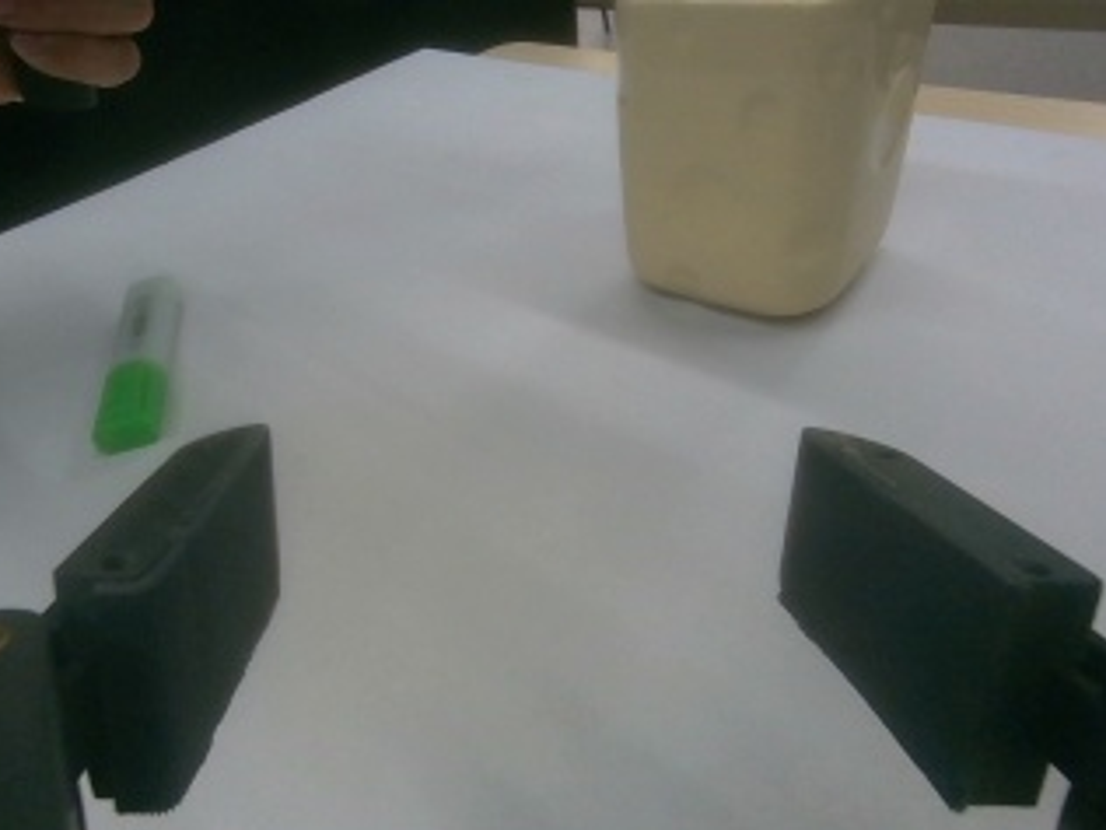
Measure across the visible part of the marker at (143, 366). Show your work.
Real size ≈ 2.4 cm
Endpoints: (114, 361), (169, 372)
Size in the image = √((169 − 114)² + (372 − 361)²) = 56 px
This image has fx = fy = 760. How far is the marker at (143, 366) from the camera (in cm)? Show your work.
Distance = focal length × real size / size in the image = 760 × 2.4 / 56 = 32.6 cm
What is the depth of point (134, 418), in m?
0.287
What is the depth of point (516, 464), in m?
0.250
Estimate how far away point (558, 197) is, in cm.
39.0
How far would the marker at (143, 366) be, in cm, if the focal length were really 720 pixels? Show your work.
Distance = focal length × real size / size in the image = 720 × 2.4 / 56 = 30.9 cm
